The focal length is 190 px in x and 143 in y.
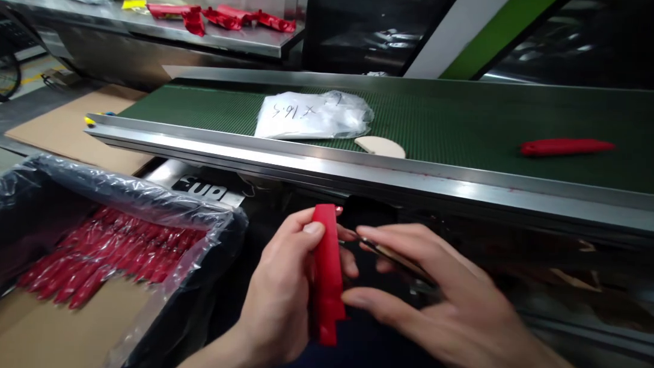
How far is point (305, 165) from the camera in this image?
33.7 centimetres

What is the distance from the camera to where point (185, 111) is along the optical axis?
417mm

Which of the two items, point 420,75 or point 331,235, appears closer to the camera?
point 331,235

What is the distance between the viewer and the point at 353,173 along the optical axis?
1.077 ft

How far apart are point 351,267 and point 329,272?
0.95 inches

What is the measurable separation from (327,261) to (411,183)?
0.226m

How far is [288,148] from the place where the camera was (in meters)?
0.341

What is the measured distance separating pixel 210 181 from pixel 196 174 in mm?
61

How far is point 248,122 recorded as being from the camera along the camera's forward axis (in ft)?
1.307

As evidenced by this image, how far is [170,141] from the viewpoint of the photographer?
0.354 m

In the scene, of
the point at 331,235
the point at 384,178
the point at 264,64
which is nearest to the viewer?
the point at 331,235

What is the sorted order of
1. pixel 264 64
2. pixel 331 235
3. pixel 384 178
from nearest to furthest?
pixel 331 235 < pixel 384 178 < pixel 264 64

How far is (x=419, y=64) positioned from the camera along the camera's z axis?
479 mm

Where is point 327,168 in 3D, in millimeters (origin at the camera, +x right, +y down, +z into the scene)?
(-1, -36, 333)

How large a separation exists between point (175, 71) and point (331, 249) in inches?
30.21

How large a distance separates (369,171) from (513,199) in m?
0.207

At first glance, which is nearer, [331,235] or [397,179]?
[331,235]

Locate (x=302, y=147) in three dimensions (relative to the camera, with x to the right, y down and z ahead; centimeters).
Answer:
(-4.5, -8.8, 33.9)

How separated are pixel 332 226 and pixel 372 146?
24.7 centimetres

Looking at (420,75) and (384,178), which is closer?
(384,178)

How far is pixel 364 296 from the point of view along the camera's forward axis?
137 mm

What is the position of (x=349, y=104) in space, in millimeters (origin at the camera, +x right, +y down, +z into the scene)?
(47, -224, 402)

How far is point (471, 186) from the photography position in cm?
33.0
